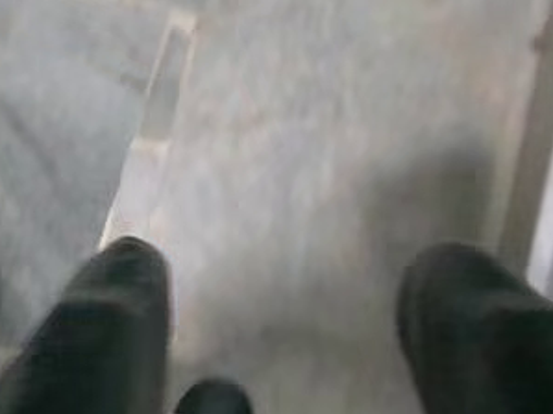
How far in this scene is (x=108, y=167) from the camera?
2.081ft

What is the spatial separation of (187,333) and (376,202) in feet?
0.63

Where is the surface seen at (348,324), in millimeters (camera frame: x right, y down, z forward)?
(59, 97, 620)

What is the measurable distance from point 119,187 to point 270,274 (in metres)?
0.15

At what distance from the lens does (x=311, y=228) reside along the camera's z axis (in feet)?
2.07

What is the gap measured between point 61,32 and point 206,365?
0.31m

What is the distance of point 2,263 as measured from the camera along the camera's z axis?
0.62 m

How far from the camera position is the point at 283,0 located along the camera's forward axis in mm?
653

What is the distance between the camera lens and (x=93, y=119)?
63.9 centimetres

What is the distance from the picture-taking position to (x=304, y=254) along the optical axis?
0.63m

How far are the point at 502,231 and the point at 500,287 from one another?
21.97 inches

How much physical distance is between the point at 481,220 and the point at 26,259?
38.5cm

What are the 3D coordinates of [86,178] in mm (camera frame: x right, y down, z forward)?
(-164, -24, 633)

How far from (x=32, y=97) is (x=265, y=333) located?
28.6 centimetres

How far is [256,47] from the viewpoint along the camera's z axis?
647 mm

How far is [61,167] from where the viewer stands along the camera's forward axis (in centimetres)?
63.3

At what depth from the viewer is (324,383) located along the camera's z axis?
0.61 m

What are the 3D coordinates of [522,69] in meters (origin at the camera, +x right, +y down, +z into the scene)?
(0.206, -0.115, 0.641)
